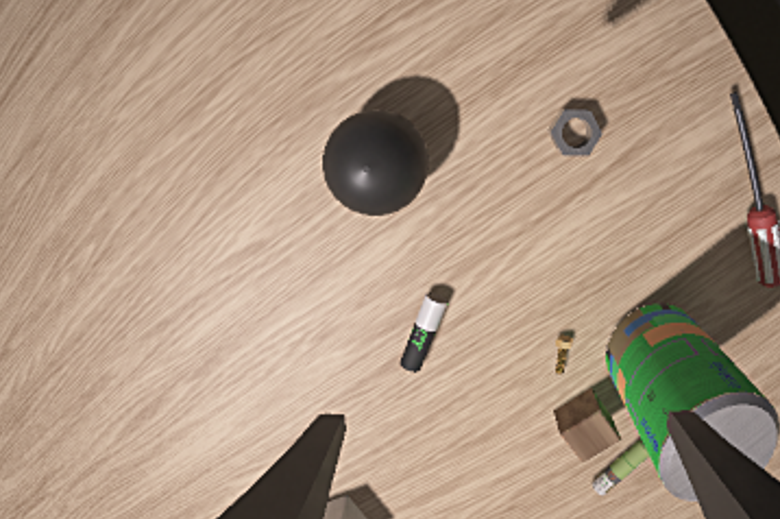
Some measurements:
What forward distance along the gripper's pointing direction separates the fingertips from the ball? Use a full sentence. Measured along the approach axis, the fingertips are short of the ball by 0.158m.
So is the battery seen at (619,467) left of the fingers, or right of them? Use a full sentence. Aligning the TCP with the battery seen at (619,467) requires a shift to the right.
From where this photo was taken, how far away is the battery seen at (423,332)? Use a full sentence. The battery seen at (423,332) appears at a camera distance of 0.325m.
Where is the can left-right relative to the gripper fingers, and how far? Use a full sentence. With respect to the gripper tips, the lateral displacement of the can is 0.098m to the right.
how do i move the hand so it points straight at the nut, left/right and up/down
Use a full sentence. For a straight-on approach to the nut, shift the end effector 0.060m to the right and 0.044m up.
Tell me the sideways offset of the screwdriver relative to the end effector. Use a full sentence. The sideways correction needed to align the end effector with the screwdriver is 0.172m to the right.
Give the horizontal offset in the image from the fingertips to the ball. Use a full sentence. The left/right displacement of the ball relative to the tool tip is 0.053m to the left.
Where's the bolt seen at (563,347) relative to the claw, left or right? Use a full sentence. To bring the tool in line with the bolt seen at (563,347), nudge it right.
